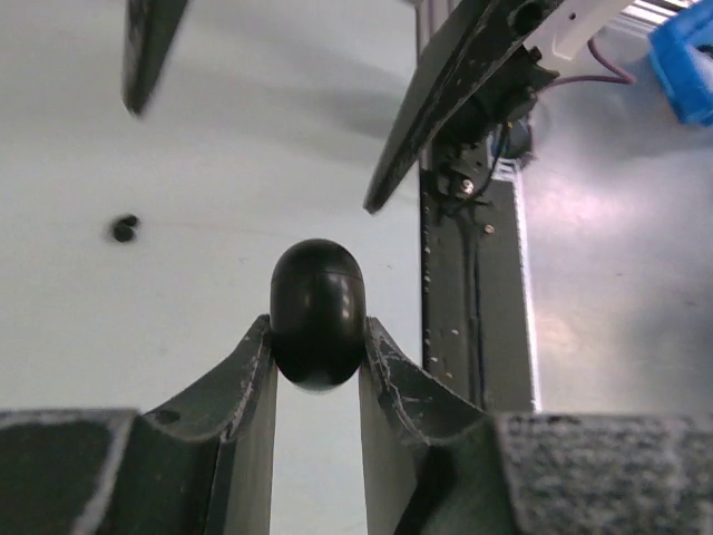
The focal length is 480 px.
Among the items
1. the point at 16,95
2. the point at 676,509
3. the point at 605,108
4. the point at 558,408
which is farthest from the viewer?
the point at 605,108

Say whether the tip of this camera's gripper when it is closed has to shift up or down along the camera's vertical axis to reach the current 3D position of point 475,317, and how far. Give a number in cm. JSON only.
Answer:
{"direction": "down", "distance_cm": 3.3}

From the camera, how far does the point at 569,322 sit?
548 mm

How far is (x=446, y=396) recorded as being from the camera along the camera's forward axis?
0.284 ft

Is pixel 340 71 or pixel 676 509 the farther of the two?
pixel 340 71

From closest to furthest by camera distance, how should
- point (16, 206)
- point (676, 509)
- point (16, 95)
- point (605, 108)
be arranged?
point (676, 509), point (16, 206), point (16, 95), point (605, 108)

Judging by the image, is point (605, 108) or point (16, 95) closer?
point (16, 95)

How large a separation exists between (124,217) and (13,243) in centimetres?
9.1

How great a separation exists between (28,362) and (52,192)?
0.151 meters

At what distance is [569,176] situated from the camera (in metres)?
0.623

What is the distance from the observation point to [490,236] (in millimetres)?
548

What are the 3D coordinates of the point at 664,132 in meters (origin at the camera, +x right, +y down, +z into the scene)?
(0.446, -0.196, 0.717)

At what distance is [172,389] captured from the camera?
15.48 inches

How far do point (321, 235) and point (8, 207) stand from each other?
280 mm

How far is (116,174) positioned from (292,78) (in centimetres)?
22.1

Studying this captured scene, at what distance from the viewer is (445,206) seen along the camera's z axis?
54.0 centimetres

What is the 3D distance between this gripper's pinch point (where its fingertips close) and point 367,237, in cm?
35.7

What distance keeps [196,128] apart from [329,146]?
0.459ft

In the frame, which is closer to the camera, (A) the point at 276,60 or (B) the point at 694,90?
(A) the point at 276,60

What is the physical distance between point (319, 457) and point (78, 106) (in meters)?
0.398

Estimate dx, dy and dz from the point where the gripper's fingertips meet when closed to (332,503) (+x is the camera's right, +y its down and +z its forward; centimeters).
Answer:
(-1.1, 18.3, 25.9)

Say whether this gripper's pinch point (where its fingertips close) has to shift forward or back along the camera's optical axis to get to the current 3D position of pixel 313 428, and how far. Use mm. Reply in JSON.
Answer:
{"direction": "forward", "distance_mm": 274}

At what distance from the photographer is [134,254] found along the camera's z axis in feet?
1.369

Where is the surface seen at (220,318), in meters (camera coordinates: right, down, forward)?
(-0.123, 0.046, 0.425)

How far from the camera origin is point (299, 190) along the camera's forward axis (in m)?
0.493

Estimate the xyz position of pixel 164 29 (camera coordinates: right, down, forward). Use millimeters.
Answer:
(-63, -78, 154)

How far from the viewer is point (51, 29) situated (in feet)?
1.504
